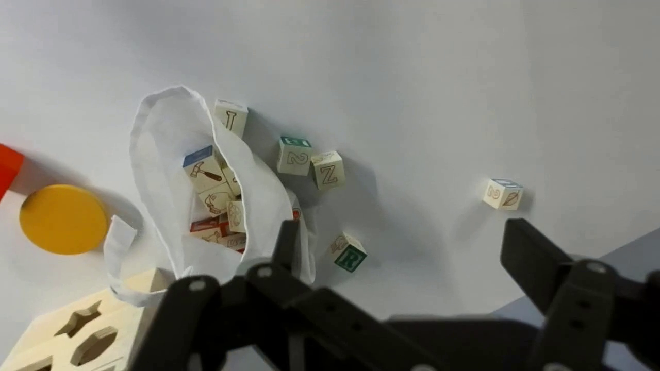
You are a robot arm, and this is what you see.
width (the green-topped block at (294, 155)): 3.1 cm
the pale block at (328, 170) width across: 3.3 cm
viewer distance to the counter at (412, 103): 41.1 cm
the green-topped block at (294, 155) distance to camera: 37.3 cm
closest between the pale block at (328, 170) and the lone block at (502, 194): The pale block
